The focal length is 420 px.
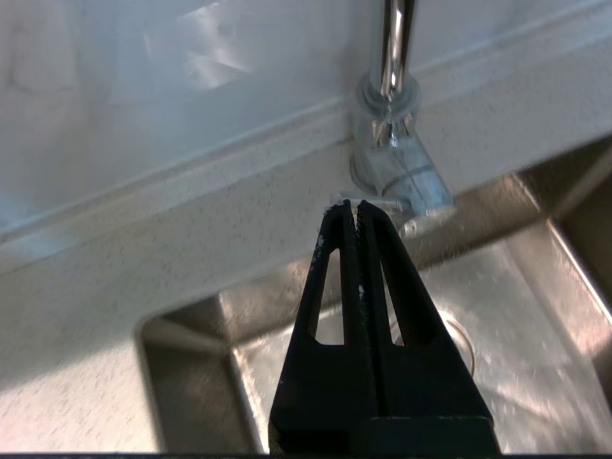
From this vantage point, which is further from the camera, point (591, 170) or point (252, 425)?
point (252, 425)

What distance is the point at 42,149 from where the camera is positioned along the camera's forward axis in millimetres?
288

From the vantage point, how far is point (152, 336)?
0.38 meters

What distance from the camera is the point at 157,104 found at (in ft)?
0.97

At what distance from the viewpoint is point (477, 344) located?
0.54m

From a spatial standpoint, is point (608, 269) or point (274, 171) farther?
point (608, 269)

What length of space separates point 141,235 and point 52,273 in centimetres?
8.8

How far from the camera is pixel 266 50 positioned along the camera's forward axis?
28.8 centimetres

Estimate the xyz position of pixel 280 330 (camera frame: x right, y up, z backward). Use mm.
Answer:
(-35, -137, -561)

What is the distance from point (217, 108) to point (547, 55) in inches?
12.93

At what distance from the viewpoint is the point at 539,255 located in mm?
562

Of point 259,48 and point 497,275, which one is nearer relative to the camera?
point 259,48

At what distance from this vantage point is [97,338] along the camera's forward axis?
14.45 inches

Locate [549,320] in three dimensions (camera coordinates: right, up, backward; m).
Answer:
(0.323, -0.121, -0.536)

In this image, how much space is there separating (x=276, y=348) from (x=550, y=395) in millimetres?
355

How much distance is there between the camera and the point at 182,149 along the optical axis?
0.35m

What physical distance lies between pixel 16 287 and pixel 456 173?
42.3 centimetres

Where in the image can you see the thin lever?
(385, 204)
